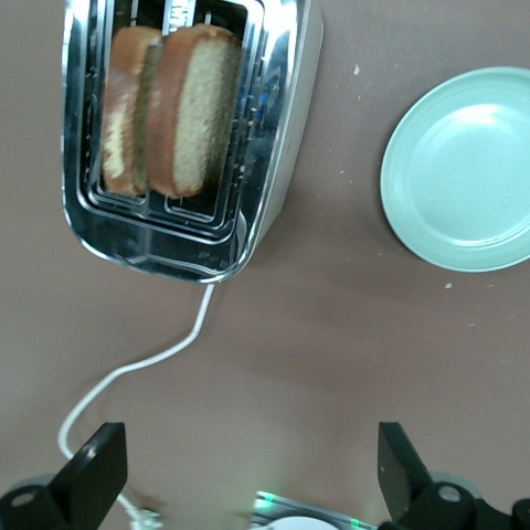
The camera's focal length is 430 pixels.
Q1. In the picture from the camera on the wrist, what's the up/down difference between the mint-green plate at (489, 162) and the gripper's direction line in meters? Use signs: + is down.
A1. -0.147

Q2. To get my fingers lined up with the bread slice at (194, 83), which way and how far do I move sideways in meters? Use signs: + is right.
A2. -0.040

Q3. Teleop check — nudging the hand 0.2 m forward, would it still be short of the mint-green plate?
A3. yes

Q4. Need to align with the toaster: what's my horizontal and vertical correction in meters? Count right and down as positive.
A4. -0.047, -0.072

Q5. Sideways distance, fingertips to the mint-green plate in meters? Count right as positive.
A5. 0.222

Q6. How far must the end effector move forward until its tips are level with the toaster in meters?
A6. 0.156

